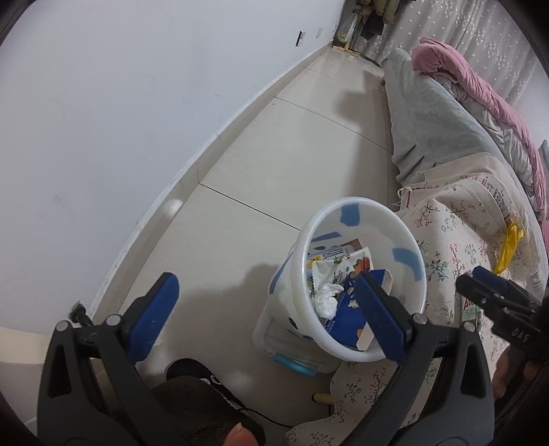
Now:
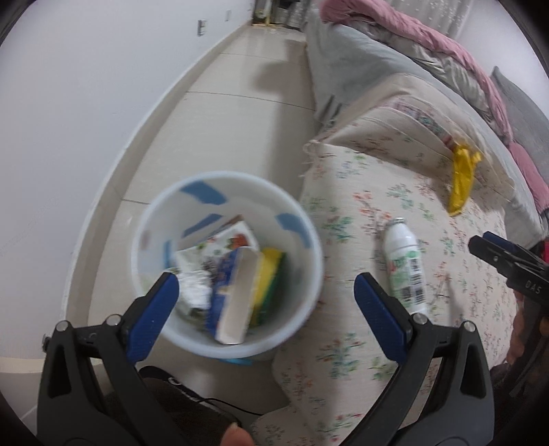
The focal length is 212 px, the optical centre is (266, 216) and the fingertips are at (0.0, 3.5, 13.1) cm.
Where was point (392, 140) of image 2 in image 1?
[474, 208]
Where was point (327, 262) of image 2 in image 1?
[427, 294]
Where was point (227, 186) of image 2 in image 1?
[368, 213]
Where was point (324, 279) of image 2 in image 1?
[425, 306]
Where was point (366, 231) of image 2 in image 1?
[454, 275]
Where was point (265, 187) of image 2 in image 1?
[398, 223]
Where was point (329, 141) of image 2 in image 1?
[435, 197]
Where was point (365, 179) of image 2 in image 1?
[455, 235]
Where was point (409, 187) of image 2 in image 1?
[475, 248]
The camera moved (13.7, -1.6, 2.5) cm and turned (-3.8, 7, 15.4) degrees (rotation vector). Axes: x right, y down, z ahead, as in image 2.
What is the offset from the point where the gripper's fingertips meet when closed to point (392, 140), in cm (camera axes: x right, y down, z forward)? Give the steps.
Match in image 1: (474, 208)
Lens distortion: too large to triangulate
Estimated depth ≈ 23.8 cm
Right of the camera ≈ 17.2 cm
Down from the camera ≈ -10.5 cm
Offset = (right, down, depth) - fingertips = (17.2, -10.5, 23.8) - (0.0, 3.5, 13.1) = (17.2, -14.0, 10.7) cm
Between the fingers? no
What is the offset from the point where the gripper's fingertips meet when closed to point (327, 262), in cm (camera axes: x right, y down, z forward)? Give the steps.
Match in image 1: (427, 294)
Lens distortion: too large to triangulate
Estimated depth ≈ 20.0 cm
Right of the camera ≈ 6.1 cm
Down from the camera ≈ 4.6 cm
Offset = (right, down, depth) - fingertips = (6.1, 4.6, 20.0) - (0.0, 3.5, 13.1) = (6.1, 1.1, 6.9) cm
Between the fingers? no
